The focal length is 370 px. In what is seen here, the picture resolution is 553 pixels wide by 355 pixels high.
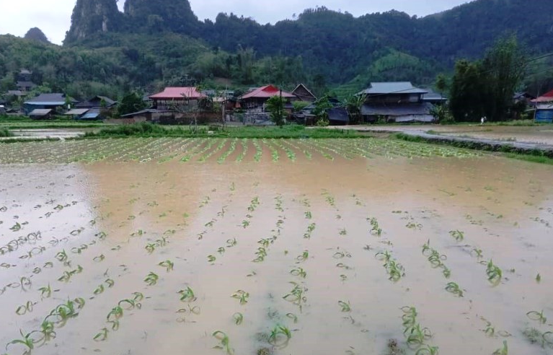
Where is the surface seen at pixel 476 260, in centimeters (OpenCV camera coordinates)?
(219, 91, 406)

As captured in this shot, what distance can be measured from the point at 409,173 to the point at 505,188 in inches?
98.7

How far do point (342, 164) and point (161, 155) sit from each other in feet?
24.0

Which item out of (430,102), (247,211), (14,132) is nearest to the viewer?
(247,211)

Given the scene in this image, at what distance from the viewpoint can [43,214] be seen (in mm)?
6110

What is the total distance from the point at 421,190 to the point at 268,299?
5576mm

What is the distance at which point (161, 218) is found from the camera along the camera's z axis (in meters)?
5.77

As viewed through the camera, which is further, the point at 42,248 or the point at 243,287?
the point at 42,248

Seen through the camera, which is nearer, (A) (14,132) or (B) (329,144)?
(B) (329,144)

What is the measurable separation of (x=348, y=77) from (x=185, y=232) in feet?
251

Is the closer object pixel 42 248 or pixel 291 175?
pixel 42 248

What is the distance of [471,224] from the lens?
5.41 m

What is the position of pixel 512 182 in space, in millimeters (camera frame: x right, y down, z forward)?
(5473, 125, 8601)

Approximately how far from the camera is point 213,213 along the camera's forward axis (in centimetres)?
607

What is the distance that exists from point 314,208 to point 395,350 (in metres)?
3.89

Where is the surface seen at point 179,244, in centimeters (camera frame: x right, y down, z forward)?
(-121, 85, 463)

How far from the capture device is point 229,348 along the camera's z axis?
2.57 metres

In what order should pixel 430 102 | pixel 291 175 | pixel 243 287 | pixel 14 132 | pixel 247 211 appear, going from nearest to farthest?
pixel 243 287 < pixel 247 211 < pixel 291 175 < pixel 14 132 < pixel 430 102

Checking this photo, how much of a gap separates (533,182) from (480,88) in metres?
32.5

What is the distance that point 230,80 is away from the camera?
222ft

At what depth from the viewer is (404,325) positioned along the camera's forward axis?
2838 mm

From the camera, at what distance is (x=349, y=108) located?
42426 mm

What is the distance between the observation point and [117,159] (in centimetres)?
1350
